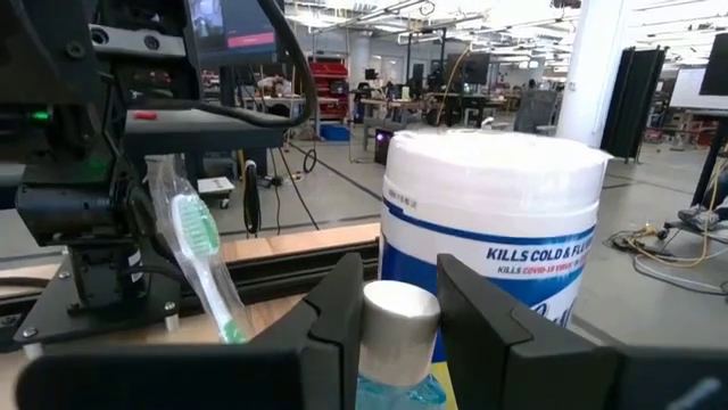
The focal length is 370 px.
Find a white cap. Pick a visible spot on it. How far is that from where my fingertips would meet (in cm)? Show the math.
Where the fingertips would meet: pixel (398, 269), depth ≈ 10.9 cm
White cap: pixel (400, 305), depth ≈ 9.6 cm
Forward = object depth − fingertip depth = 9.6 − 10.9 = -1.3 cm
Right of the fingertips ≈ -0.1 cm
Down from the fingertips ≈ 0.7 cm
Distance = √(forward² + right² + down²) = √((-1.3)² + (-0.1)² + 0.7²) = 1.5 cm
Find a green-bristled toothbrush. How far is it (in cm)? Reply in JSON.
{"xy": [193, 222], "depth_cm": 16.7}
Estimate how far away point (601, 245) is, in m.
2.85
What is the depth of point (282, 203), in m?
3.41
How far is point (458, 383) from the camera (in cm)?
8.3
